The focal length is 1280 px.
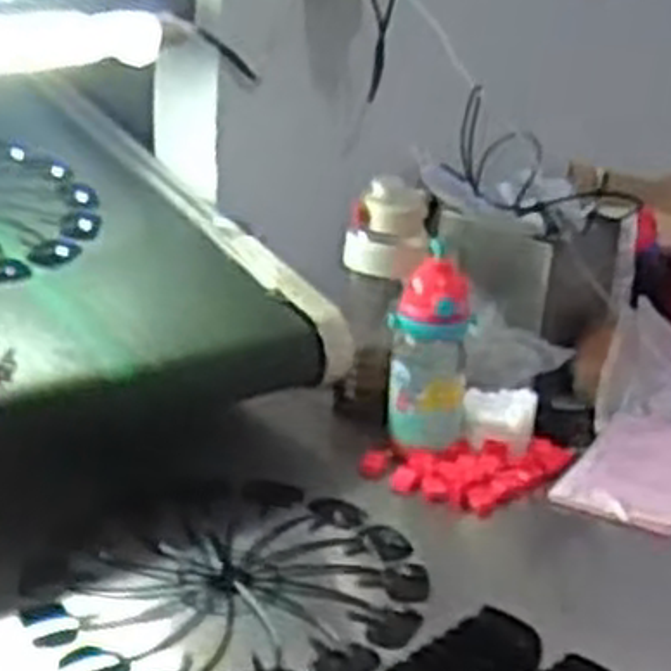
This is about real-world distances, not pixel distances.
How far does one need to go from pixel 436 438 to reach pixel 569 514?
0.155m

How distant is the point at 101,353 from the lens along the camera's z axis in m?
1.163

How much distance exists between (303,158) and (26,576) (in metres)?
0.642

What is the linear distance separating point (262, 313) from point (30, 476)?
30.3 centimetres

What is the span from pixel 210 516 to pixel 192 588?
0.105 meters

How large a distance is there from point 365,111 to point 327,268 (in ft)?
0.722

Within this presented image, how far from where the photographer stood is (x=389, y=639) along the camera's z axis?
3.414 feet

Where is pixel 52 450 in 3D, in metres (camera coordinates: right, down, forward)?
(-0.248, 0.101, 1.148)

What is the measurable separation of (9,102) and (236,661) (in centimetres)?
74.5

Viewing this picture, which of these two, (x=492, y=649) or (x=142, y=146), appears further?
(x=142, y=146)

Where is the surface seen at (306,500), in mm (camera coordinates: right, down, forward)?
(-27, 158, 1229)

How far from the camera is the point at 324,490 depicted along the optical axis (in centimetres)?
125.5

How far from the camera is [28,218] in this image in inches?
53.33

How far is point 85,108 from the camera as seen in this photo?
1.470m

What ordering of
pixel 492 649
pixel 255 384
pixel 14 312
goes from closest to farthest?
1. pixel 492 649
2. pixel 14 312
3. pixel 255 384

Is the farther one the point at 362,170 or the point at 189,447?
the point at 362,170

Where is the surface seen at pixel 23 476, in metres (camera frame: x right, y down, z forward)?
(-0.266, 0.121, 1.118)

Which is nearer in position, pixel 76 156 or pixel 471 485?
pixel 471 485

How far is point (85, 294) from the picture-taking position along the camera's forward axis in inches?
48.96

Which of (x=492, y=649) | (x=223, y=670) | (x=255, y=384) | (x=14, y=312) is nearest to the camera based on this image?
(x=492, y=649)

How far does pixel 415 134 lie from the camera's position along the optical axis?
157.8 centimetres

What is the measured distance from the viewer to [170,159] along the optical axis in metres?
1.488

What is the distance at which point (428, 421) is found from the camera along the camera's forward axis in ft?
4.235
